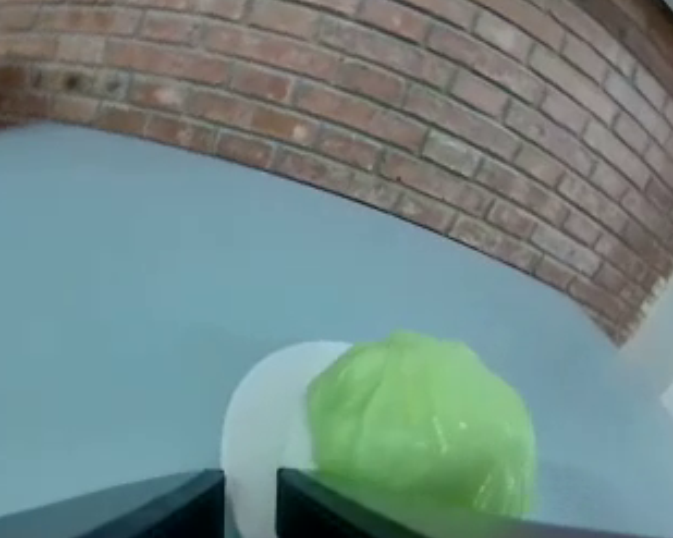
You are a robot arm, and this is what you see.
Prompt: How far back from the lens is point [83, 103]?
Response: 480 mm

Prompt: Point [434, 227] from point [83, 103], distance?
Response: 715 mm

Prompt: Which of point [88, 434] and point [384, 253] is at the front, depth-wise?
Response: point [88, 434]

